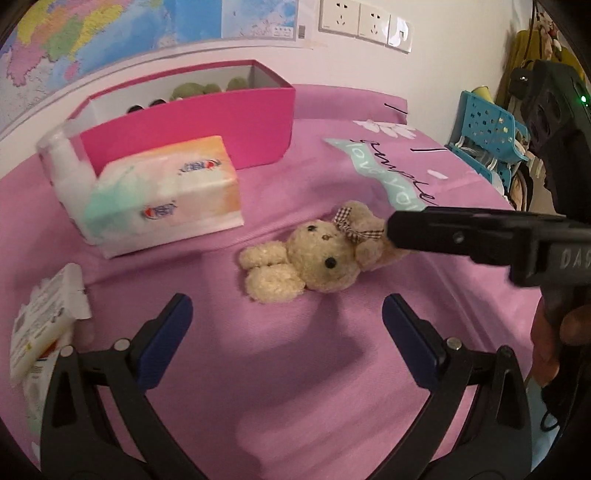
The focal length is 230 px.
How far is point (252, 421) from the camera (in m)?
0.09
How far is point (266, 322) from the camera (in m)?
0.14
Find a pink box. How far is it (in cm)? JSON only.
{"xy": [253, 119], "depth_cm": 20.7}
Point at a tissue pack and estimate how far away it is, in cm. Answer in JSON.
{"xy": [175, 192], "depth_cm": 14.0}
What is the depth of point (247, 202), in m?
0.21
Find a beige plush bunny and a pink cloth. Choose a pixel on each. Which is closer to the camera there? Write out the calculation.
Beige plush bunny: at (323, 255), depth ~ 13.8 cm
Pink cloth: at (304, 388), depth ~ 10.9 cm
Comparison: 10.9 < 13.8
Closer to the camera: pink cloth
